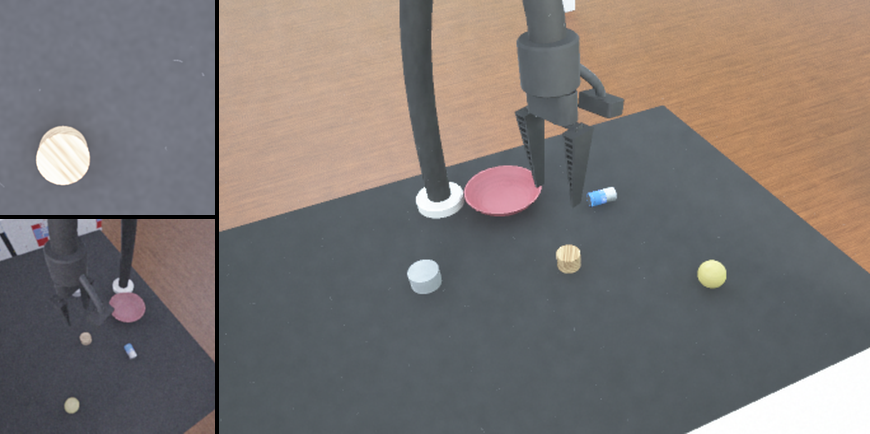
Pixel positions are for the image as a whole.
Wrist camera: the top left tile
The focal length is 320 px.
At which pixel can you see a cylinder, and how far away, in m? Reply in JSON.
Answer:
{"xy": [63, 156], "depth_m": 0.232}

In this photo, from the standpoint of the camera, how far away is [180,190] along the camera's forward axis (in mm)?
279

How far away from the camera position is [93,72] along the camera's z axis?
0.25 meters

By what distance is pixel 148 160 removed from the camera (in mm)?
271

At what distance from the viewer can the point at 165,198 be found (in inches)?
10.95

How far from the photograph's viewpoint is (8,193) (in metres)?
0.26

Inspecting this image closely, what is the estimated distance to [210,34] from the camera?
261 millimetres

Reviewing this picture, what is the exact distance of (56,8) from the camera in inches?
9.57

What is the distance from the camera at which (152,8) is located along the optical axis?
0.828 feet
